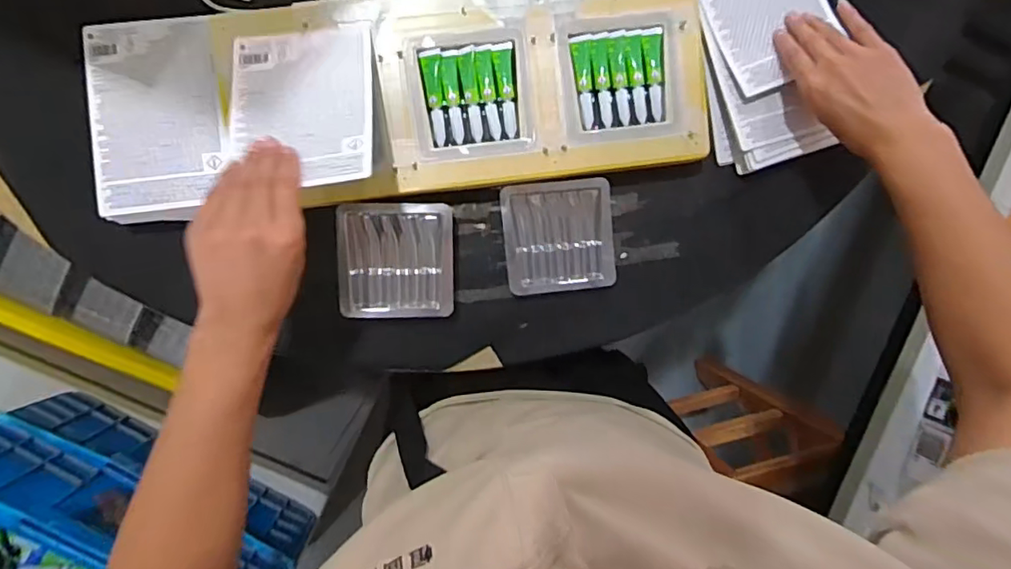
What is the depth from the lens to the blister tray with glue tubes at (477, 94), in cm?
50.8
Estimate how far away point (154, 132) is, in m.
0.49
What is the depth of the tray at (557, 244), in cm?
54.4
